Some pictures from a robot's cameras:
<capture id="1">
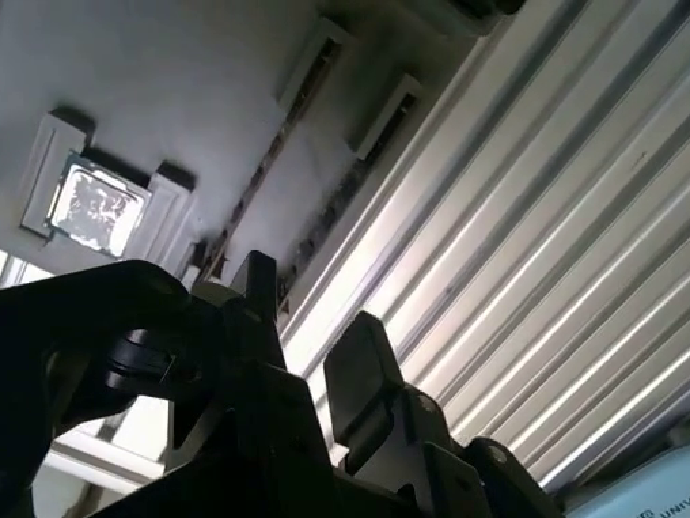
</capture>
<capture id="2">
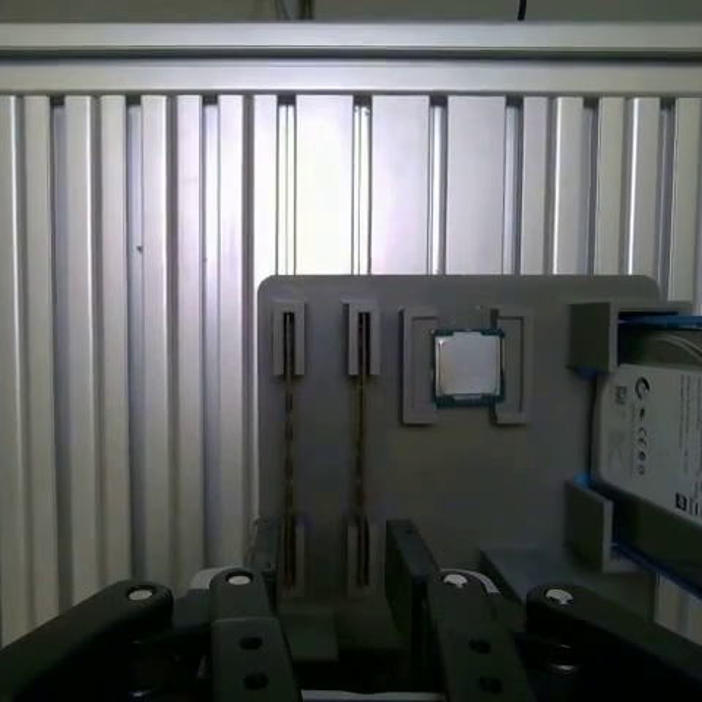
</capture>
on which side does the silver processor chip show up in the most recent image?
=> right
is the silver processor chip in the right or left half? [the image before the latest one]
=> left
